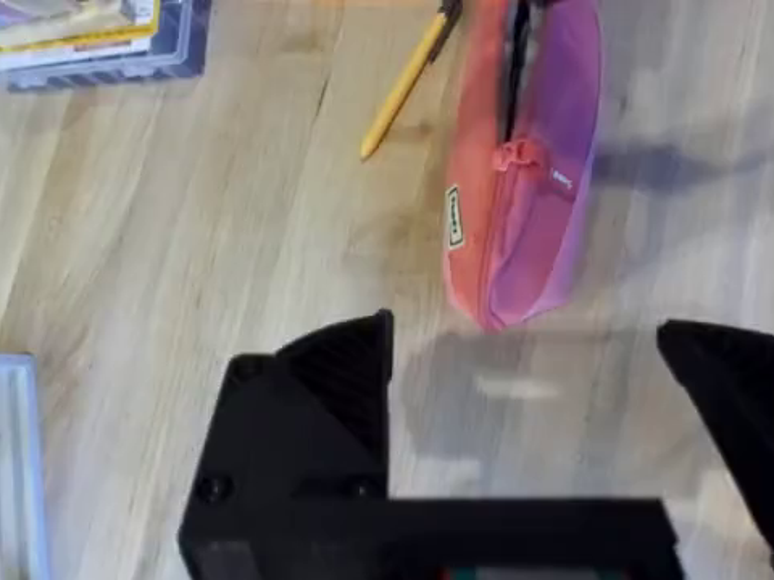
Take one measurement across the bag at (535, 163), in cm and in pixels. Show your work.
Actual size ≈ 8.0 cm
Endpoints: (450, 154), (589, 170)
Apparent size = √((589 - 450)² + (170 - 154)²) = 140 px
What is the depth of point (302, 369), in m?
0.144
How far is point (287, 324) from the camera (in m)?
0.419
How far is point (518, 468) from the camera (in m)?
0.365
